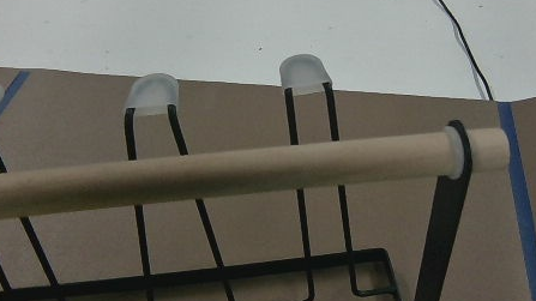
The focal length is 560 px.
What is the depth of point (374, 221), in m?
0.365
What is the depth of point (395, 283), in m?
0.325
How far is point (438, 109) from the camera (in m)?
0.441
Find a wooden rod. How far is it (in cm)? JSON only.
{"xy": [26, 193], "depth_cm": 16.7}
